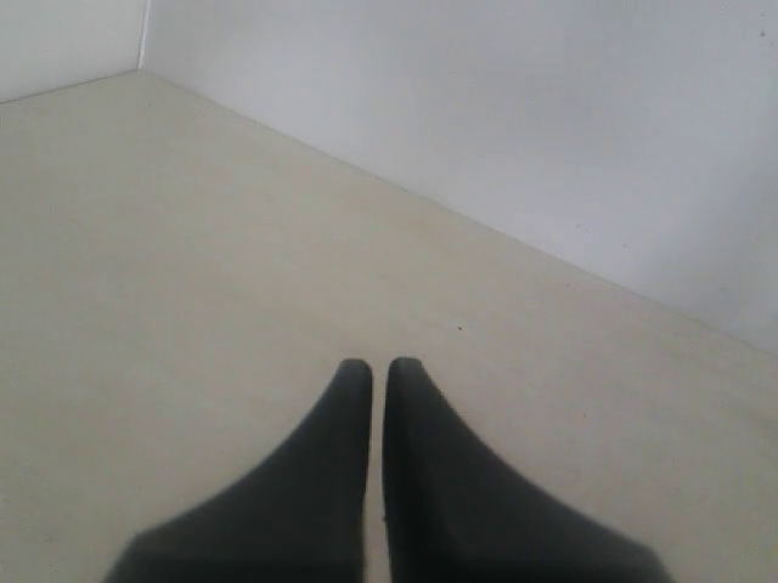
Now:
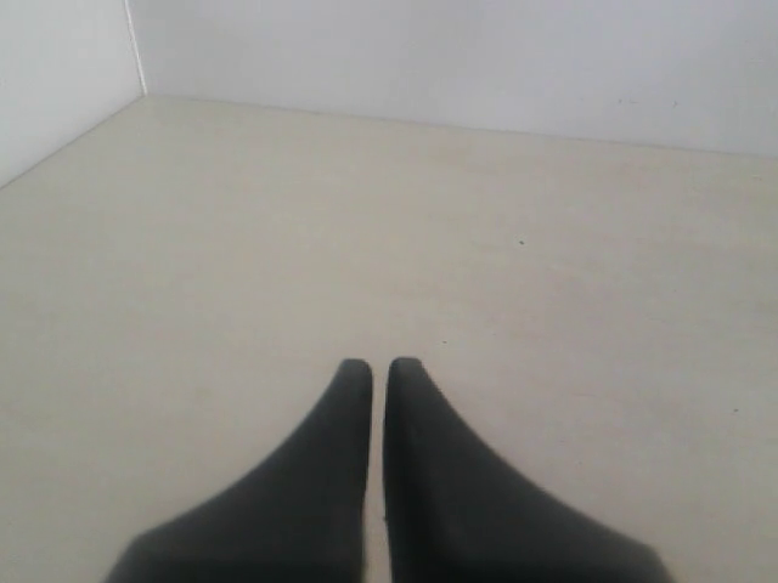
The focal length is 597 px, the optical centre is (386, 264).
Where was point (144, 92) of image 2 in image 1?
[138, 66]
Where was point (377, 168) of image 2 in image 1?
[342, 212]
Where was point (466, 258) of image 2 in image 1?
[403, 324]
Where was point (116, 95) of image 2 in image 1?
[106, 58]
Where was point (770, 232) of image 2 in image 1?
[672, 382]
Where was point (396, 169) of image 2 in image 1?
[360, 219]
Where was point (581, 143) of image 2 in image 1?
[531, 249]
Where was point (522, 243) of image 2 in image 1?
[457, 326]
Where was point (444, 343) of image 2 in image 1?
hidden
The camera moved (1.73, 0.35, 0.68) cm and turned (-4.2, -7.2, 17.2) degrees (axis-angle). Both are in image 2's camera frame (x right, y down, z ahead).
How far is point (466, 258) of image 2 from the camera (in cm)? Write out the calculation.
Match in image 1: (403, 324)
Lens distortion: small
With the camera's turn undone = (403, 324) rotated by (4.2, 7.2, -17.2) degrees = (488, 262)
Shift in x = 488 - 466 = 22 px
Pixels from centre = 488 - 386 = 102 px
Depth = (focal length * move right - pixels from centre * move ahead) / shift = (597 * 1.73 - 102 * 0.68) / 22 = (1032.81 - 69.36) / 22 = 963.45 / 22 = 43.8 cm
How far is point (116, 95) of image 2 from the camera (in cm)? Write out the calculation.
Match in image 1: (106, 58)
Lens distortion: small
With the camera's turn undone = (106, 58) rotated by (4.2, 7.2, -17.2) degrees = (135, 100)
Shift in x = 135 - 116 = 19 px
Pixels from centre = 135 - 386 = -251 px
Depth = (focal length * move right - pixels from centre * move ahead) / shift = (597 * 1.73 - (-251) * 0.68) / 19 = (1032.81 - (-170.68)) / 19 = 1203.49 / 19 = 63.3 cm
